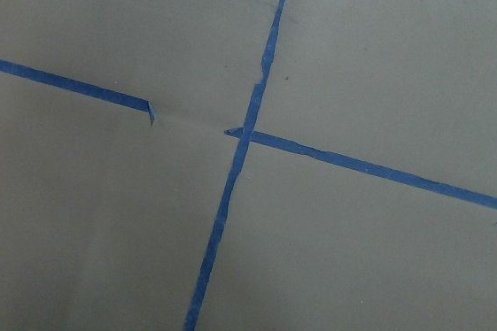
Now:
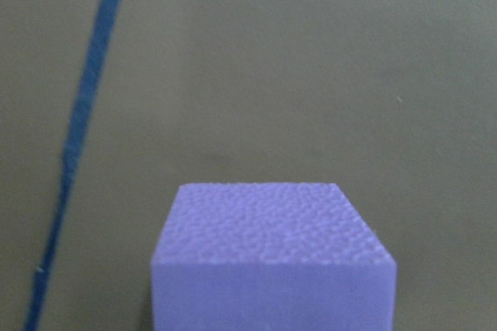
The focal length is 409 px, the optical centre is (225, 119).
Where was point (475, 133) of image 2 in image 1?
[400, 315]
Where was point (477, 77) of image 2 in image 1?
[400, 287]
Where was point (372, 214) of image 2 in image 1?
out of view
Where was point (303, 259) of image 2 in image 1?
out of view
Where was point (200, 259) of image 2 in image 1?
out of view
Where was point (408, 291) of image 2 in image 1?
out of view
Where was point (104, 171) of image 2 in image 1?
out of view
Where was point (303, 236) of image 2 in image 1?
out of view
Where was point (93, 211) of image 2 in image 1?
out of view
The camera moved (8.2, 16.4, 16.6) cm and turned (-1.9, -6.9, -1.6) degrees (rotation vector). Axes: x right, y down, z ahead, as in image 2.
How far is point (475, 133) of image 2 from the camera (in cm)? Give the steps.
Match in image 1: (400, 315)
Lens distortion: small
With the camera's turn undone = (400, 315) rotated by (1.9, 6.9, 1.6) degrees = (453, 316)
Disparity in y = 316 - 133 = 183 px
Pixels from centre = 316 - 119 = 197 px
Depth = (focal length * move down - pixels from centre * move ahead) / disparity = (409 * 16.4 - 197 * 16.6) / 183 = (6707.6 - 3270.2) / 183 = 3437.4 / 183 = 18.8 cm
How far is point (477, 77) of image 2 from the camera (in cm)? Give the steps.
Match in image 1: (400, 287)
Lens distortion: small
With the camera's turn undone = (400, 287) rotated by (1.9, 6.9, 1.6) degrees = (454, 287)
Disparity in y = 287 - 77 = 210 px
Pixels from centre = 287 - 119 = 168 px
Depth = (focal length * move down - pixels from centre * move ahead) / disparity = (409 * 16.4 - 168 * 16.6) / 210 = (6707.6 - 2788.8) / 210 = 3918.8 / 210 = 18.7 cm
